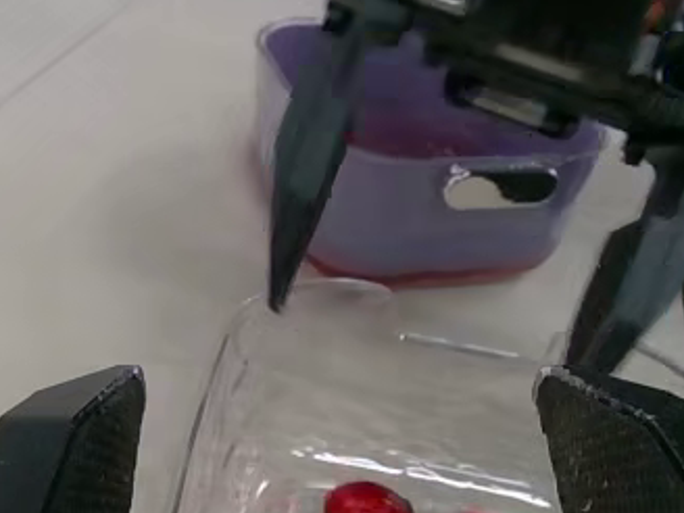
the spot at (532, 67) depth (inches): 7.8
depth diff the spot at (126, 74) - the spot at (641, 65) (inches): 13.0
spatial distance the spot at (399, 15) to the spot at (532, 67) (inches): 1.3
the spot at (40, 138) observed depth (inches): 17.5
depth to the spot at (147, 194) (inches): 16.4
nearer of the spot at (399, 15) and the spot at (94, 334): spot at (399, 15)
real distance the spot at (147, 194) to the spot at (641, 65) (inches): 10.9
